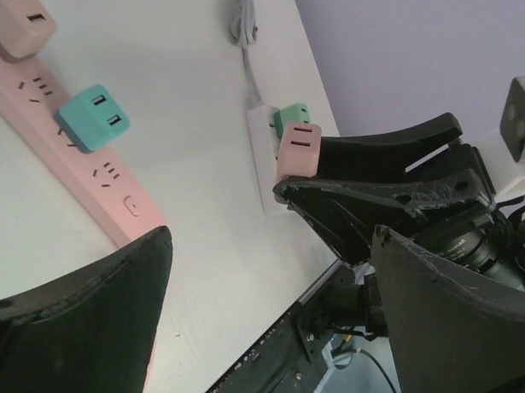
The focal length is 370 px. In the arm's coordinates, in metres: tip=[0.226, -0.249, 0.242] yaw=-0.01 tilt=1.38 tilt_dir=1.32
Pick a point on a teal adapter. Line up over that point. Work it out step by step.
Teal adapter: at (90, 118)
Spot straight below the gripper: (41, 284)
Gap right in the picture: about -0.017 m (as if seen from straight overhead; perspective puts the point's pixel right of the landing spot)
Gap up in the picture: about 0.114 m
Picture right, in the arm's axes = (cos(yaw), sin(yaw)) = (cos(-0.01), sin(-0.01)) = (1.000, -0.010)
Picture up, in the arm's axes = (-sin(yaw), cos(yaw)) = (0.010, 1.000)
Move = gap right * picture right + gap up * picture up = -0.017 * (1.000, -0.010) + 0.114 * (0.010, 1.000) = (-0.016, 0.114) m
Target = tip + move = (0.226, -0.249) + (-0.016, 0.114) = (0.210, -0.135) m
Length of the move = sqrt((-0.016)^2 + 0.114^2) = 0.115 m
Lined up before moving (within 0.02 m)? 0.115 >= 0.02, so no
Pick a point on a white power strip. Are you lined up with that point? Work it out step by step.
White power strip: at (261, 130)
Spot straight below the gripper: (41, 284)
Gap right in the picture: about 0.230 m
Gap up in the picture: about 0.237 m
Picture right, in the arm's axes = (cos(yaw), sin(yaw)) = (cos(-0.01), sin(-0.01)) = (1.000, -0.010)
Picture up, in the arm's axes = (-sin(yaw), cos(yaw)) = (0.010, 1.000)
Move = gap right * picture right + gap up * picture up = 0.230 * (1.000, -0.010) + 0.237 * (0.010, 1.000) = (0.232, 0.235) m
Target = tip + move = (0.226, -0.249) + (0.232, 0.235) = (0.458, -0.014) m
Length of the move = sqrt(0.232^2 + 0.235^2) = 0.330 m
Lined up (within 0.02 m)? 0.330 >= 0.02, so no
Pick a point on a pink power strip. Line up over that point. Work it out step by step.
Pink power strip: at (20, 88)
Spot straight below the gripper: (41, 284)
Gap right in the picture: about -0.056 m
Gap up in the picture: about 0.138 m
Picture right, in the arm's axes = (cos(yaw), sin(yaw)) = (cos(-0.01), sin(-0.01)) = (1.000, -0.010)
Picture up, in the arm's axes = (-sin(yaw), cos(yaw)) = (0.010, 1.000)
Move = gap right * picture right + gap up * picture up = -0.056 * (1.000, -0.010) + 0.138 * (0.010, 1.000) = (-0.055, 0.139) m
Target = tip + move = (0.226, -0.249) + (-0.055, 0.139) = (0.171, -0.110) m
Length of the move = sqrt((-0.055)^2 + 0.139^2) = 0.149 m
Lined up before moving (within 0.02 m)? 0.149 >= 0.02, so no
